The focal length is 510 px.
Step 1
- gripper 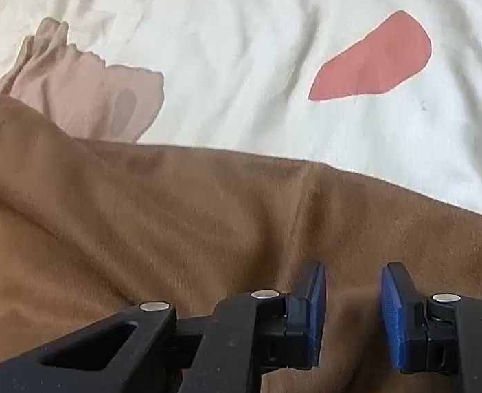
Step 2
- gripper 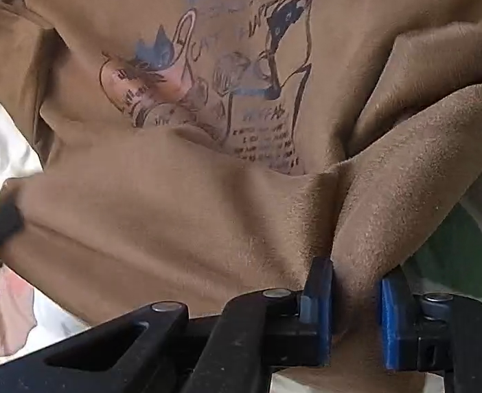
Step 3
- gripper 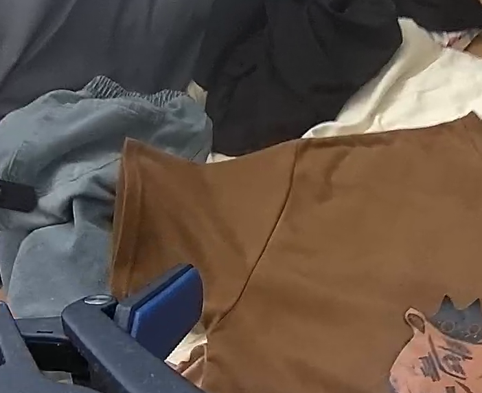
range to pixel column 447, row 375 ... 14 inches
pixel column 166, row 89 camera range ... 29 inches
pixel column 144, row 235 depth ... 21 inches
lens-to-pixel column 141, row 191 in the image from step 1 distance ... 10 inches
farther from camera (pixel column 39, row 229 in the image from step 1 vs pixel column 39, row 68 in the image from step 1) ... pixel column 39, row 68 in the image from step 1
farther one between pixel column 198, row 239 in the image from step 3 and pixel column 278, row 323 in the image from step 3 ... pixel column 198, row 239 in the image from step 3
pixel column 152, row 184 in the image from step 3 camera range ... 21 inches
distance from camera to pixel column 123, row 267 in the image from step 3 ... 20 inches
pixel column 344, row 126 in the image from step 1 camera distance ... 10 inches
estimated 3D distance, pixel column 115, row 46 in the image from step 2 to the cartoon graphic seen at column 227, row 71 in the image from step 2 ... 5 inches
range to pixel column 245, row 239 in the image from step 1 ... 9 inches
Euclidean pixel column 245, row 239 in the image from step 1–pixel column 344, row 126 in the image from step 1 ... 3 inches
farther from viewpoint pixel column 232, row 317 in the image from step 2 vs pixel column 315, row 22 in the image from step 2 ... pixel column 315, row 22 in the image from step 2
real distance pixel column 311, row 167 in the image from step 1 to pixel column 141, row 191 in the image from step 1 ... 3 inches
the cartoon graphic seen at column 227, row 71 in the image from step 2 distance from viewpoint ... 13 inches
